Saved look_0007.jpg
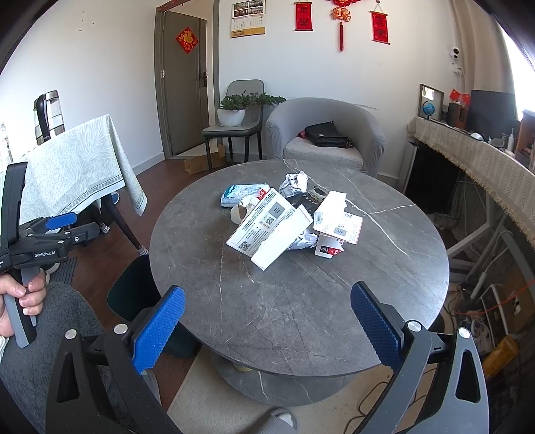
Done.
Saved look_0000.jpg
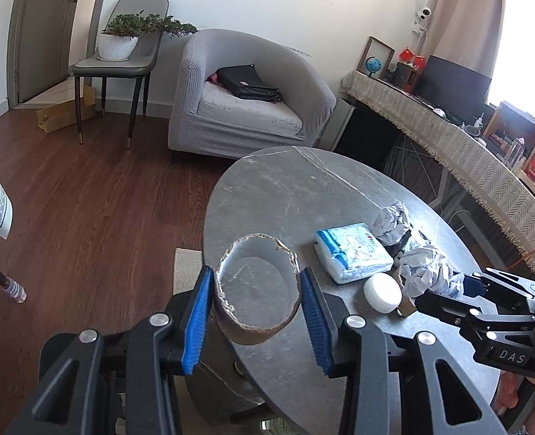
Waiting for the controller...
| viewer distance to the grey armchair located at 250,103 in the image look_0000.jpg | 104 centimetres |
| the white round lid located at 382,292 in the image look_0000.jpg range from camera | 20 centimetres |
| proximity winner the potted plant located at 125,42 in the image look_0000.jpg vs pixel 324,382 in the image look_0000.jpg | Pixel 324,382 in the image look_0000.jpg |
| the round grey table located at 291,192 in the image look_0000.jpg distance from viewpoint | 29 centimetres |
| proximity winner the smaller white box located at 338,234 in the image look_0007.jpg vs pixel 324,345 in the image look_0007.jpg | Pixel 324,345 in the image look_0007.jpg |
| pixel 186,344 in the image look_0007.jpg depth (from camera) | 57 centimetres |
